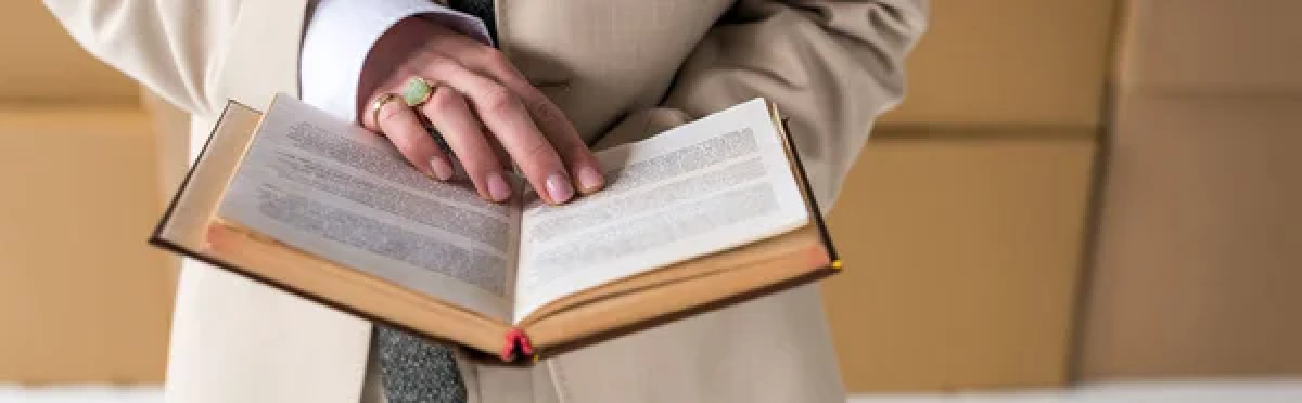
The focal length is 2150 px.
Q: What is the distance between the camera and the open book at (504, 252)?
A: 34.6 inches
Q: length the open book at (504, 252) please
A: 10.2 inches
